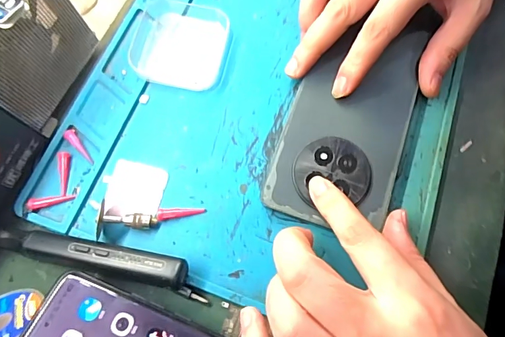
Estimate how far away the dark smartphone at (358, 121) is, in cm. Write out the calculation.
Edge pixels: (428, 6), (370, 221)
Physical span parallel to the image plane ≈ 14.8 cm
Apparent span = √((428 − 370)² + (221 − 6)²) = 223 px
Focal length ≈ 390 px
Distance from the camera = focal length × physical span ÷ apparent span = 390 × 14.8 ÷ 223 = 25.9 cm
